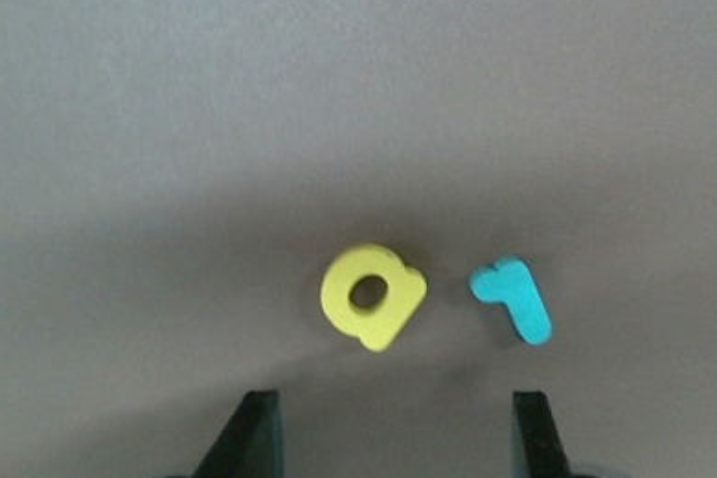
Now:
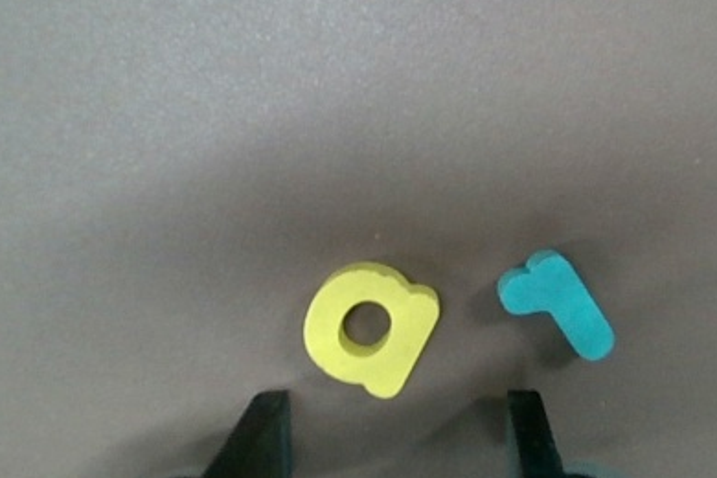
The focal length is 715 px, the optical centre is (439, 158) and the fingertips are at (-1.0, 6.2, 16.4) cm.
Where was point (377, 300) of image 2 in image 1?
[381, 275]
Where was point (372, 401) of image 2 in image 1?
[362, 353]
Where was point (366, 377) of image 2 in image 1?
[363, 332]
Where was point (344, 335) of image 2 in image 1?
[351, 298]
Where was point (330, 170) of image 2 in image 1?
[357, 170]
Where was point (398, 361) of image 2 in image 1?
[389, 323]
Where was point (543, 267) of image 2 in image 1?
[507, 269]
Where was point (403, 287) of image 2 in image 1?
[402, 268]
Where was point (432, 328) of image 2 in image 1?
[419, 302]
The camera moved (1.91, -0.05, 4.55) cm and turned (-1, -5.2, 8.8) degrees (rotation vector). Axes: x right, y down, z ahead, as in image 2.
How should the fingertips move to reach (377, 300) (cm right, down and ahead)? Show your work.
Match in image 1: (381, 275)
Lens distortion: small
Without the rotation = (381, 275) rotated by (1, 5.2, -8.8) degrees = (463, 265)
Shift in x = 463 − 377 = 86 px
Pixels from centre = 463 − 439 = 24 px
Depth = (focal length × move right − pixels from centre × move ahead) ÷ shift = (715 × 1.91 − 24 × 4.55) ÷ 86 = (1365.65 − 109.2) ÷ 86 = 1256.45 ÷ 86 = 14.6 cm
Right of the camera = (x − centre x) × depth ÷ focal length = (377 − 439) × 14.6 ÷ 715 = -1.3 cm
Down from the camera = (y − centre y) × depth ÷ focal length = (300 − 158) × 14.6 ÷ 715 = 2.9 cm
From the fingertips = (right, down, depth) − fingertips = (-1.3, 2.9, 14.6) − (-1.0, 6.2, 16.4) = (-0.3, -3.3, -1.8) cm
Would closing now pinch that exact spot? no
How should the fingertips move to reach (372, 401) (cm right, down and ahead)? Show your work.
Match in image 1: (362, 353)
Lens distortion: small
Without the rotation = (362, 353) rotated by (1, 5.2, -8.8) degrees = (457, 343)
Shift in x = 457 − 372 = 85 px
Pixels from centre = 457 − 439 = 18 px
Depth = (focal length × move right − pixels from centre × move ahead) ÷ shift = (715 × 1.91 − 18 × 4.55) ÷ 85 = (1365.65 − 81.9) ÷ 85 = 1283.75 ÷ 85 = 15.1 cm
Right of the camera = (x − centre x) × depth ÷ focal length = (372 − 439) × 15.1 ÷ 715 = -1.4 cm
Down from the camera = (y − centre y) × depth ÷ focal length = (401 − 158) × 15.1 ÷ 715 = 5.1 cm
From the fingertips = (right, down, depth) − fingertips = (-1.4, 5.1, 15.1) − (-1.0, 6.2, 16.4) = (-0.4, -1.1, -1.3) cm
Would closing now pinch that exact spot? maybe
